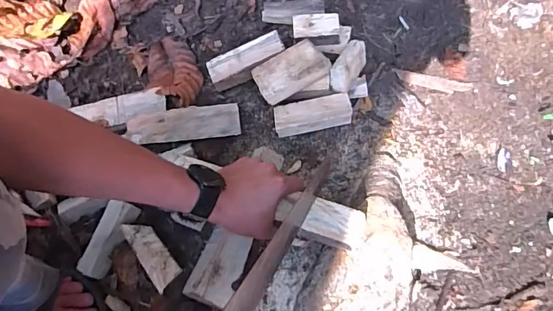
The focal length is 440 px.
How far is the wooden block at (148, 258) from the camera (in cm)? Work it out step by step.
Opposite edges: (121, 225), (163, 290)
Real size ~ 9.7 cm
Apparent size = sqrt((163 - 121)**2 + (290 - 225)**2) = 77 px
Distance from the camera = focal length * real size / apparent size = 440 * 9.7 / 77 = 55.4 cm
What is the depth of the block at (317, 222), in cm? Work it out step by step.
Opposite edges: (277, 207), (364, 234)
Real size ~ 10.4 cm
Apparent size = sqrt((364 - 277)**2 + (234 - 207)**2) = 91 px
Distance from the camera = focal length * real size / apparent size = 440 * 10.4 / 91 = 50.3 cm
